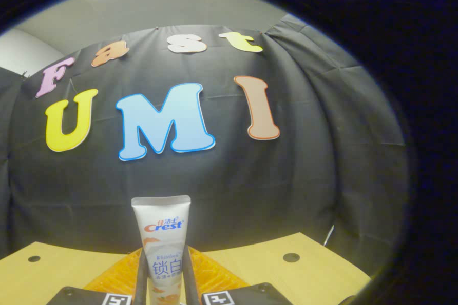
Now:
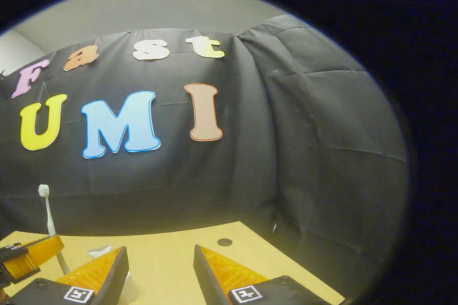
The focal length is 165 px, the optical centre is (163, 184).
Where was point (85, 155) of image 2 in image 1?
[122, 156]
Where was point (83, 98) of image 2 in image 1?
[117, 92]
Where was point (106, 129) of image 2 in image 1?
[147, 126]
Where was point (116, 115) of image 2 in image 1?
[158, 109]
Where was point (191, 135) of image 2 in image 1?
[249, 132]
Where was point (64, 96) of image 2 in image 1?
[95, 91]
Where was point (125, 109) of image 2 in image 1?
[168, 103]
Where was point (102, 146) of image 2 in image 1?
[143, 145]
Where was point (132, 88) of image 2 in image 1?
[174, 80]
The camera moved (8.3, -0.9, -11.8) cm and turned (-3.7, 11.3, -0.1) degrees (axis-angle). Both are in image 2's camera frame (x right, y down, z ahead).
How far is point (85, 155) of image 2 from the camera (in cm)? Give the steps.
Same point in image 1: (122, 156)
Lens distortion: too large to triangulate
Estimated depth ~ 67.1 cm
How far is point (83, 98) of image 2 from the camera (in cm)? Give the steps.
Same point in image 1: (117, 92)
Lens distortion: too large to triangulate
Estimated depth ~ 63.2 cm
